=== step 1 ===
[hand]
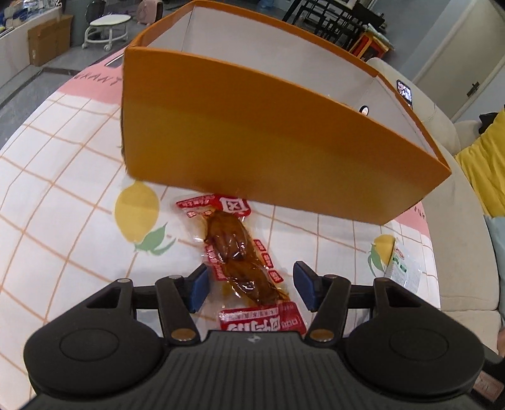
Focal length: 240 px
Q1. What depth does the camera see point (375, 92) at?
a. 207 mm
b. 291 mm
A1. b.

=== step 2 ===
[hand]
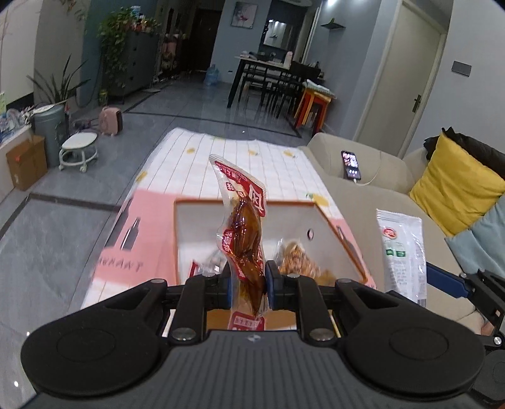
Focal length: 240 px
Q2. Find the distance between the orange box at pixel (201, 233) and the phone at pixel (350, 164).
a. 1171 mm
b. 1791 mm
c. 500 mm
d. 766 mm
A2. d.

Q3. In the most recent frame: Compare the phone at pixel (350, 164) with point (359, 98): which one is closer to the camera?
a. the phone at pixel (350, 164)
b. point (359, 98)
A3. a.

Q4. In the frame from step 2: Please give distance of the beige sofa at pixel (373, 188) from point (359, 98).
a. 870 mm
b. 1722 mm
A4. b.

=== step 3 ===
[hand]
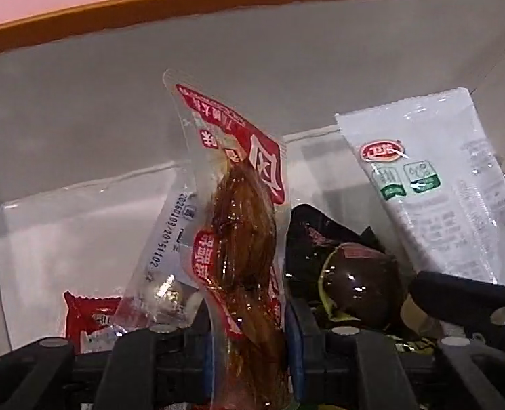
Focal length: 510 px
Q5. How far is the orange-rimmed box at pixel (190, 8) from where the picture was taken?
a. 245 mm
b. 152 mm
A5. b.

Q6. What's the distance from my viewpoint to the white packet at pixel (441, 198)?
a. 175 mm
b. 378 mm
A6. a.

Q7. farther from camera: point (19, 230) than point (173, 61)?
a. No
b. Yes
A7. b.

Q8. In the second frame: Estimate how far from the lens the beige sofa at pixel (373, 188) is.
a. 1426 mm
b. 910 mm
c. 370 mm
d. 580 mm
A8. b.

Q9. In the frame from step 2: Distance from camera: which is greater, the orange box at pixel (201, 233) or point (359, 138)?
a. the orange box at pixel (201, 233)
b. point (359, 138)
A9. b.

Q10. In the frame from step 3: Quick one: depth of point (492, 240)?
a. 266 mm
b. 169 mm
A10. b.

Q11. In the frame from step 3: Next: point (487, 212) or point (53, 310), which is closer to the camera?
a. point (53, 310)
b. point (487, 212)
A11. b.

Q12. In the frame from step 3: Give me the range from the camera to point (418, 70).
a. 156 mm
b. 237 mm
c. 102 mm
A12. b.

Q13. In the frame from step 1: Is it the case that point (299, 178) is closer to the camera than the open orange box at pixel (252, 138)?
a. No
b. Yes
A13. a.

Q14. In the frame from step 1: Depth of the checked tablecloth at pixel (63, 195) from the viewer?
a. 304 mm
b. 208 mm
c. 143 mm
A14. c.

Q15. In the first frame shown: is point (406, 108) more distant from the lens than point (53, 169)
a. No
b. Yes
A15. b.

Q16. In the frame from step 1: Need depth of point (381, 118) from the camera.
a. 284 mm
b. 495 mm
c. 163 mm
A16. a.

